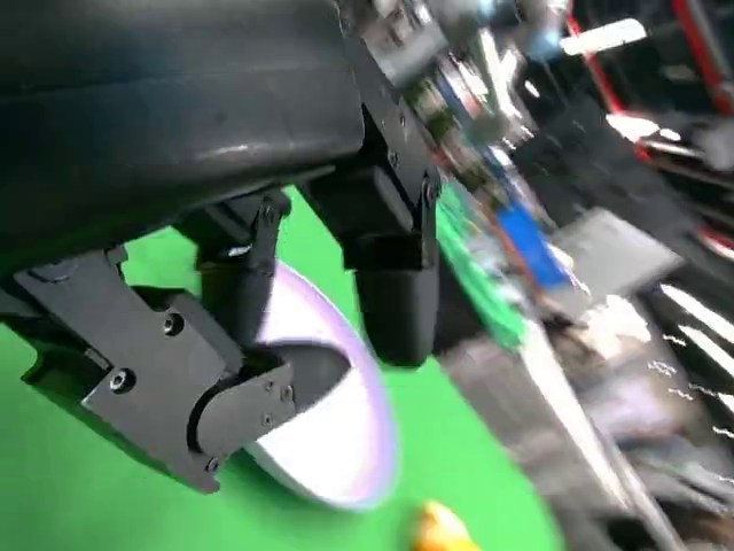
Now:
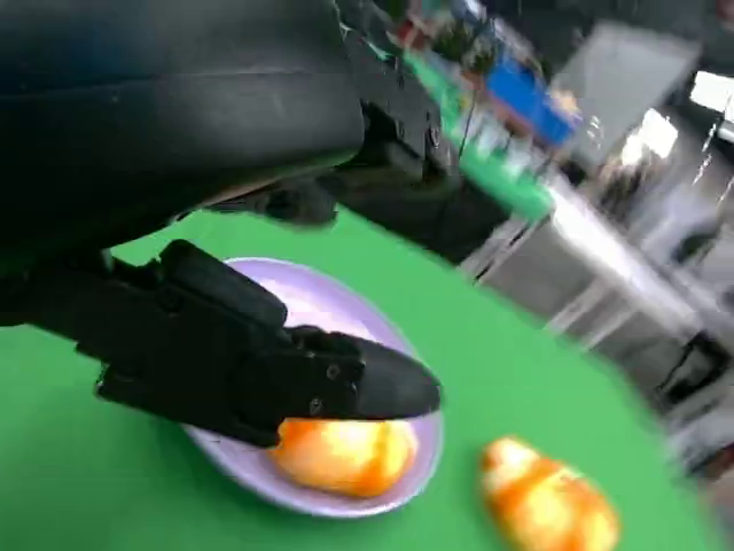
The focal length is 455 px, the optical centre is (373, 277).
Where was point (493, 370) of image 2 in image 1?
[445, 451]
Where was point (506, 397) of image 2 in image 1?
[450, 478]
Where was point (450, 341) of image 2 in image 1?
[416, 410]
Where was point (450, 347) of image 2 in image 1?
[415, 414]
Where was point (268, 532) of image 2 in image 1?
[242, 482]
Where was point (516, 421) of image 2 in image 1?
[455, 502]
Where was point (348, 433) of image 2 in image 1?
[334, 424]
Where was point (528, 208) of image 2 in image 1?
[503, 336]
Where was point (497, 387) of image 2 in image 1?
[445, 466]
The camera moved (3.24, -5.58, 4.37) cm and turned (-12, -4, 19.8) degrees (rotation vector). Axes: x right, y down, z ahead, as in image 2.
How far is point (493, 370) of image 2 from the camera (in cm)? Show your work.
Match in image 1: (445, 451)
Lens distortion: small
Without the rotation = (445, 451) rotated by (12, 4, -19.8) degrees = (510, 314)
Shift in y = 314 - 370 = -56 px
Pixels from centre = 314 - 277 = 37 px
Depth = (focal length * move down - pixels from centre * move ahead) / shift = (455 * (-5.58) - 37 * 4.37) / (-56) = (-2538.9 - 161.69) / (-56) = -2700.59 / (-56) = 48.2 cm
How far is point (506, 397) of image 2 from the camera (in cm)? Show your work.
Match in image 1: (450, 478)
Lens distortion: small
Without the rotation = (450, 478) rotated by (12, 4, -19.8) degrees = (522, 336)
Shift in y = 336 - 397 = -61 px
Pixels from centre = 336 - 277 = 59 px
Depth = (focal length * move down - pixels from centre * move ahead) / shift = (455 * (-5.58) - 59 * 4.37) / (-61) = (-2538.9 - 257.83) / (-61) = -2796.73 / (-61) = 45.8 cm
